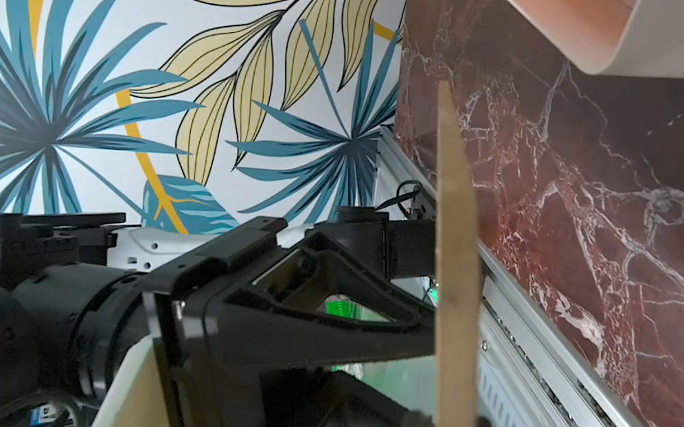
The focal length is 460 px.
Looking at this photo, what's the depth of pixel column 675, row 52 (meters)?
approximately 0.157 meters
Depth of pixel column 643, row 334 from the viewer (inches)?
approximately 10.1 inches
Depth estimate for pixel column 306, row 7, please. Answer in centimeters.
approximately 70.3 centimeters
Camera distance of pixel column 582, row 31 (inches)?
approximately 7.6 inches
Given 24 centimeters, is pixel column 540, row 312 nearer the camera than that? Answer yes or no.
no
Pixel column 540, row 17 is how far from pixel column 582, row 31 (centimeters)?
approximately 2.2 centimeters
